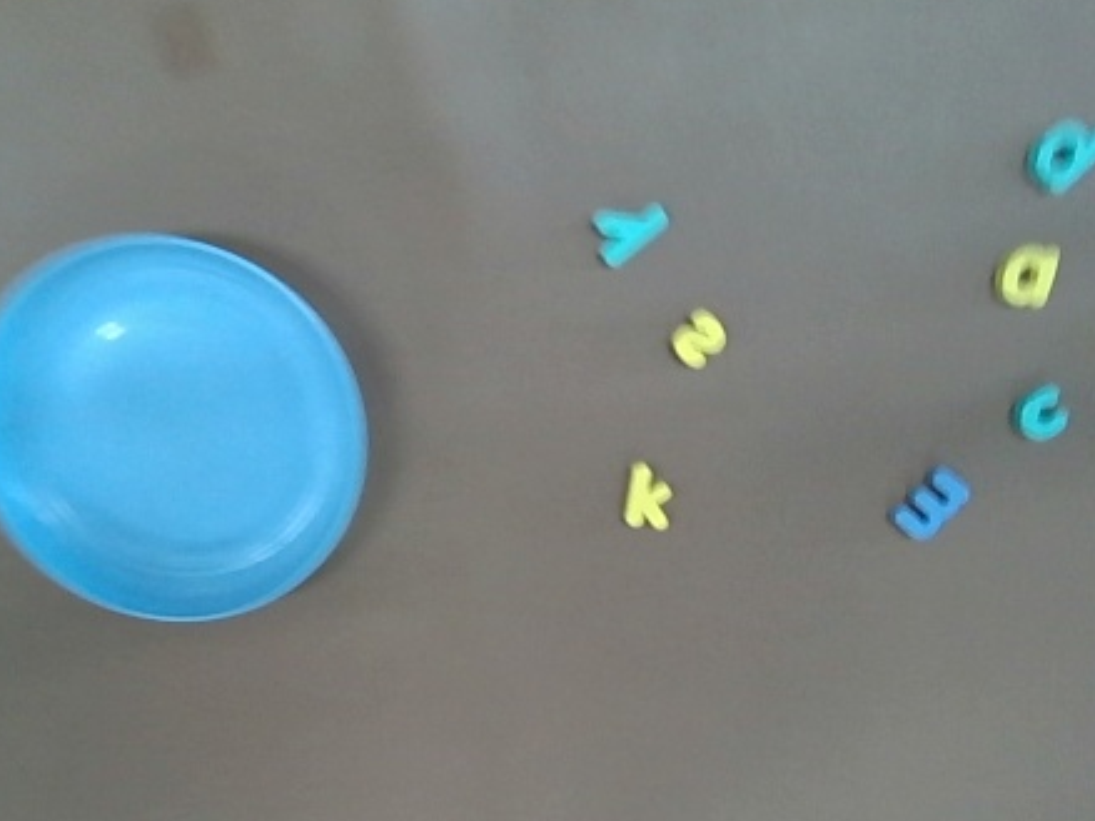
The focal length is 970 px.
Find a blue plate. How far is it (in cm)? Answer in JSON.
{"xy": [165, 427], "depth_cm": 50.1}
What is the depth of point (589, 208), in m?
0.468
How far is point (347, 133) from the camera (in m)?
0.456
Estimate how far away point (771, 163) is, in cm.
46.0
